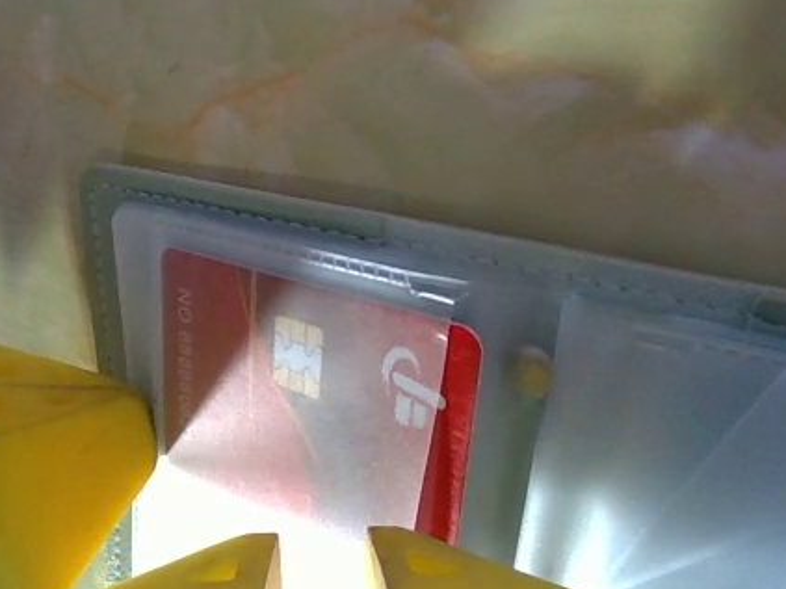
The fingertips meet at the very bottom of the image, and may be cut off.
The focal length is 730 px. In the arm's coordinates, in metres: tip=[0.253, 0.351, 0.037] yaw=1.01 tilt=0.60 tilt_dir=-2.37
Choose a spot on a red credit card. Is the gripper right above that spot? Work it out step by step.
Red credit card: at (305, 394)
Spot straight below the gripper: (378, 507)
Gap right in the image ≈ -0.012 m
Gap up in the image ≈ 0.015 m
Image right, in the arm's axes = (cos(yaw), sin(yaw)) = (cos(1.01), sin(1.01)) = (0.532, 0.847)
Image up, in the arm's axes = (-sin(yaw), cos(yaw)) = (-0.847, 0.532)
Move = gap right × image right + gap up × image up = -0.012 × (0.532, 0.847) + 0.015 × (-0.847, 0.532) = (-0.019, -0.002) m
Target = tip + move = (0.253, 0.351) + (-0.019, -0.002) = (0.234, 0.349) m
Length of the move = √((-0.019)² + (-0.002)²) = 0.019 m
Lined up (within 0.02 m)? 0.019 < 0.02, so yes
